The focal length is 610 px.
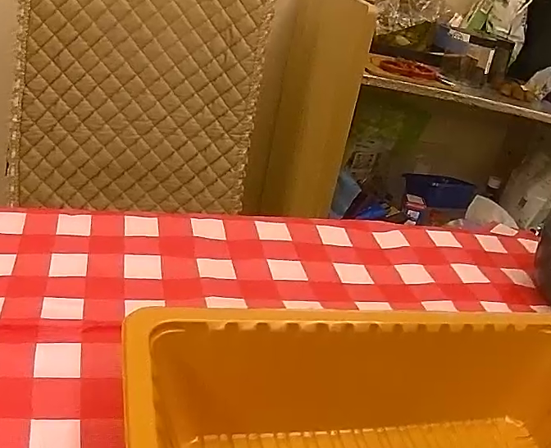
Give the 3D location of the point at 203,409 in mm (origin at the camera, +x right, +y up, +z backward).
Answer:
(-38, -96, -308)

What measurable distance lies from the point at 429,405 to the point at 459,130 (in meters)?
1.155

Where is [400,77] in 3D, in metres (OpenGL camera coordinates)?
(0.195, 0.237, -0.945)

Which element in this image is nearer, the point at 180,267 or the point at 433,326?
the point at 433,326

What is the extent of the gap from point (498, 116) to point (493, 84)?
0.322 meters

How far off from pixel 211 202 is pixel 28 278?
0.728 m

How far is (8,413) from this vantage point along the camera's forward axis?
29.5 cm

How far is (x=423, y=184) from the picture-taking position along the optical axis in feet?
4.209

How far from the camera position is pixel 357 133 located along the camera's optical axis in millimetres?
1328

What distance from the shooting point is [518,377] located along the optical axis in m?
0.355

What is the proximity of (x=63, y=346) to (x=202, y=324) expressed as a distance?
10.7 cm

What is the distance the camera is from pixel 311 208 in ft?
3.529

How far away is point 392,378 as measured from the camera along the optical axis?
33.0 centimetres

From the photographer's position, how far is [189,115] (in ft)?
3.478

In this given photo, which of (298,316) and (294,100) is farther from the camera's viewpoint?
(294,100)

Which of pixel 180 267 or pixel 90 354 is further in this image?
pixel 180 267

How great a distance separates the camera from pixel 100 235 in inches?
18.48
